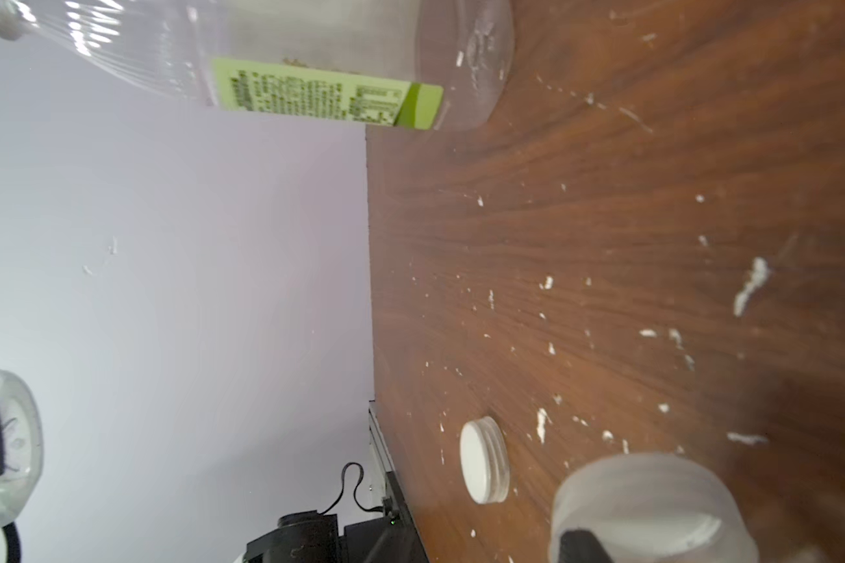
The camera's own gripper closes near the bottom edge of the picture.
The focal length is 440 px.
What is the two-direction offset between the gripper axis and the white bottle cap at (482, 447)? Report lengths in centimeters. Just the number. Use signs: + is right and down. 0.7, 7.1
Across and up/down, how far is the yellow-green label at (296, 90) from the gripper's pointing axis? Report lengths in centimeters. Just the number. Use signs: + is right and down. -7.2, -8.2
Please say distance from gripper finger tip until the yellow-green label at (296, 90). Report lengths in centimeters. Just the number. 17.4
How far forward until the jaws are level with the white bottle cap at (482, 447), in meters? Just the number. 0.106
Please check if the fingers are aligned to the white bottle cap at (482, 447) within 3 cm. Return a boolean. false
